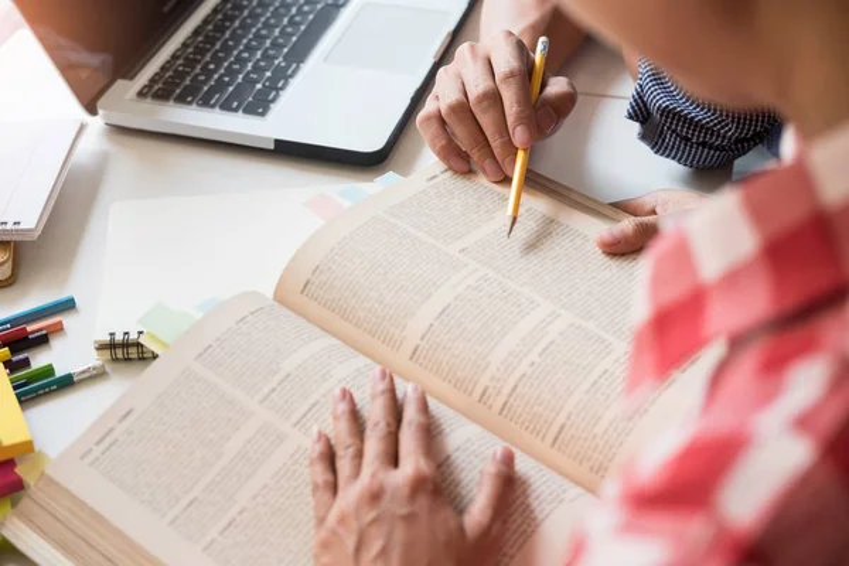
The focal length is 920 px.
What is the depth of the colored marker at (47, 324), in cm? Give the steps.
Opposite edges: (27, 331), (63, 322)
True size across the line of sight ≈ 3.1 cm
Apparent size = √((63 - 27)² + (331 - 322)²) = 37 px
Depth = focal length × true size / apparent size = 920 × 3.1 / 37 = 77.1 cm
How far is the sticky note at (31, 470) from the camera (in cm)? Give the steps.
Opposite edges: (19, 475), (50, 458)
True size across the line of sight ≈ 2.5 cm
Apparent size = √((50 - 19)² + (475 - 458)²) = 35 px
Depth = focal length × true size / apparent size = 920 × 2.5 / 35 = 65.7 cm
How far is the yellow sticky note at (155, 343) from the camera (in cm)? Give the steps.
Opposite edges: (140, 335), (164, 351)
True size across the line of sight ≈ 2.3 cm
Apparent size = √((164 - 140)² + (351 - 335)²) = 29 px
Depth = focal length × true size / apparent size = 920 × 2.3 / 29 = 73.0 cm
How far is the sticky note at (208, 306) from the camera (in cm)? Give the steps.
Opposite edges: (197, 311), (219, 298)
True size across the line of sight ≈ 2.2 cm
Apparent size = √((219 - 197)² + (311 - 298)²) = 26 px
Depth = focal length × true size / apparent size = 920 × 2.2 / 26 = 77.8 cm
